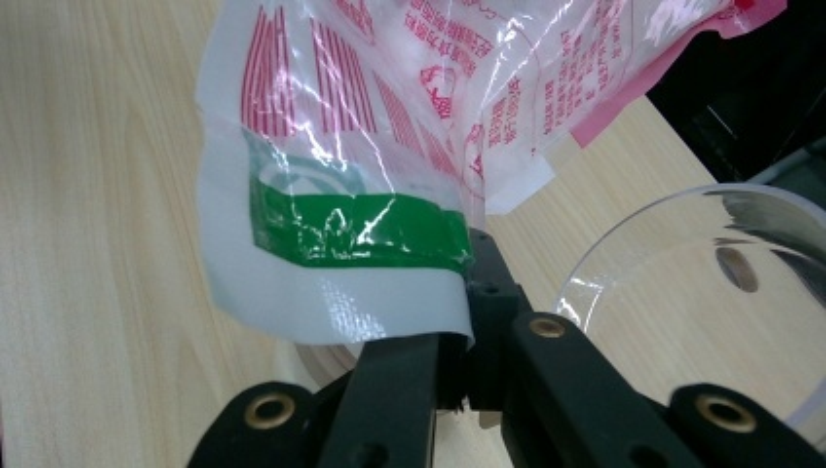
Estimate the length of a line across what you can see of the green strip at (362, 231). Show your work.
Physical size ≈ 4.3 cm
Edge pixels: (251, 218), (468, 244)
Size in pixels = sqrt((468 - 251)^2 + (244 - 218)^2) = 219 px
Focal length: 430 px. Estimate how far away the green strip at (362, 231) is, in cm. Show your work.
Distance from the camera = focal length * physical size / size in pixels = 430 * 4.3 / 219 = 8.4 cm
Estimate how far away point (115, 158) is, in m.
0.229
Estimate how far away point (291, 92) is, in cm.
8.2
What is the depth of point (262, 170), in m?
0.079
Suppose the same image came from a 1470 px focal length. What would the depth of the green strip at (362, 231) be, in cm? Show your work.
Distance from the camera = focal length * physical size / size in pixels = 1470 * 4.3 / 219 = 28.9 cm
